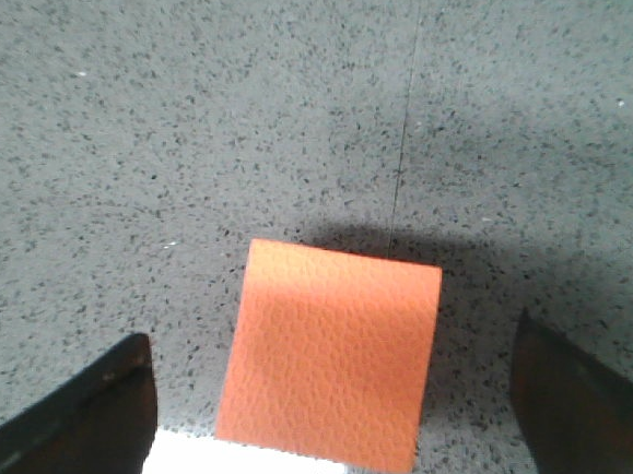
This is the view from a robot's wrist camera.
**Question:** I'd like the distance from the camera to the spot at pixel (8, 218).
A) 247 millimeters
B) 147 millimeters
**Answer:** A) 247 millimeters

**Question:** How much further away from here is the spot at pixel (479, 33) than the spot at pixel (265, 374)?
A) 41 millimeters
B) 21 millimeters
C) 80 millimeters
**Answer:** C) 80 millimeters

**Question:** Estimate depth: the spot at pixel (282, 170).
A) 239 millimeters
B) 518 millimeters
**Answer:** A) 239 millimeters

**Question:** I'd like the distance from the camera to the spot at pixel (150, 23).
A) 259 millimeters
B) 132 millimeters
C) 506 millimeters
D) 990 millimeters
**Answer:** A) 259 millimeters

**Question:** What's the distance from my viewpoint to the spot at pixel (517, 212)?
A) 512 millimeters
B) 227 millimeters
C) 770 millimeters
D) 341 millimeters
**Answer:** B) 227 millimeters

**Question:** How far is the spot at pixel (265, 374) from the spot at pixel (8, 218)?
A) 157 millimeters
B) 80 millimeters
**Answer:** A) 157 millimeters

**Question:** If I drew a straight line from the spot at pixel (150, 23) to the spot at pixel (282, 170), how long would it be?
A) 144 millimeters
B) 100 millimeters
**Answer:** B) 100 millimeters

**Question:** Range to the spot at pixel (289, 296)?
A) 43 millimeters
B) 168 millimeters
C) 85 millimeters
D) 332 millimeters
**Answer:** B) 168 millimeters

